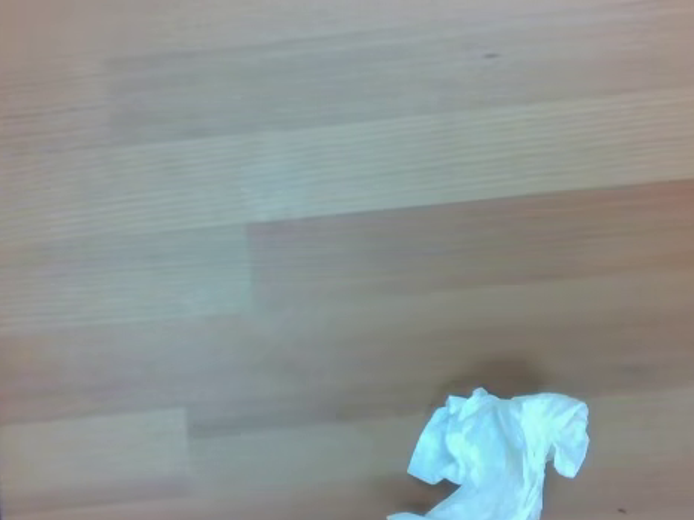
Prompt: What's the range from the camera to the tissue at x=497, y=477?
Response: 373mm

Prompt: Quick check: how far is the tissue at x=497, y=477 from the spot at pixel x=575, y=336?
Response: 75mm

Prompt: What's the depth to the spot at pixel x=347, y=158?
Response: 404mm

Prompt: Is the spot at pixel x=254, y=63 at less than 300mm from the camera?
Response: no

Prompt: Calculate the distance from the spot at pixel x=67, y=204 to the spot at pixel x=347, y=158.
Response: 128mm

Prompt: Length of the straight line joining the spot at pixel x=42, y=11 and the spot at pixel x=626, y=140?
Response: 270mm

Prompt: Checking: how far is the spot at pixel x=67, y=204 from my camera right now?
Response: 404mm

